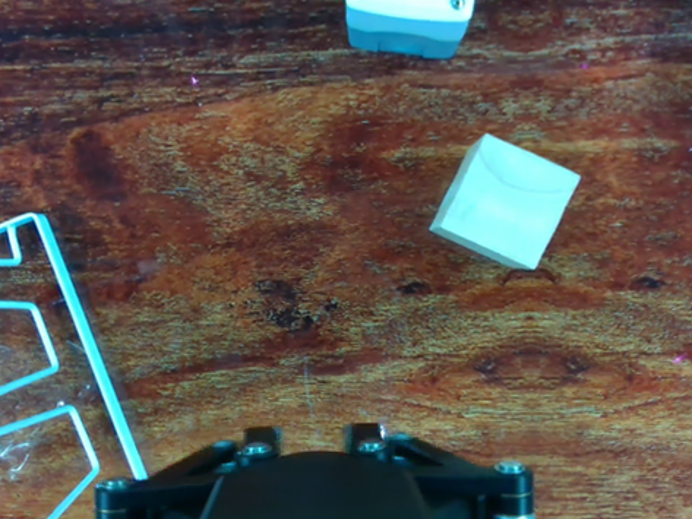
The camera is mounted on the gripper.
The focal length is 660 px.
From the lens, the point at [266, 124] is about forty-five centimetres away.
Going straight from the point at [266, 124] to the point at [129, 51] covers eleven centimetres.
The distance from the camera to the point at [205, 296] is forty-five centimetres.
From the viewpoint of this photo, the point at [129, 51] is forty-five centimetres away.
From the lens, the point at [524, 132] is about forty-four centimetres away.
